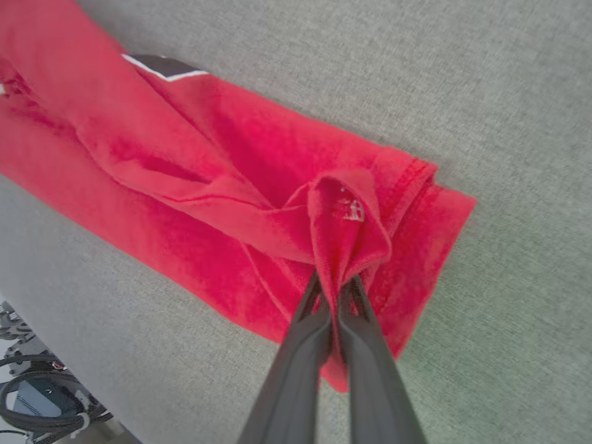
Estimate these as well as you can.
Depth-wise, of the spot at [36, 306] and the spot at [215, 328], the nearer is the spot at [215, 328].
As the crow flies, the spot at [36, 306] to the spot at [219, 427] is 15 centimetres.
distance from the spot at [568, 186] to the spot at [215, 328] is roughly 17 centimetres
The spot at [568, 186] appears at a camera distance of 11 centimetres.
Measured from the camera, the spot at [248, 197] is 13 centimetres away.
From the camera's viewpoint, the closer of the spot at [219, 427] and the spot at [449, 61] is the spot at [449, 61].
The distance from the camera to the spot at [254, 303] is 14 centimetres.
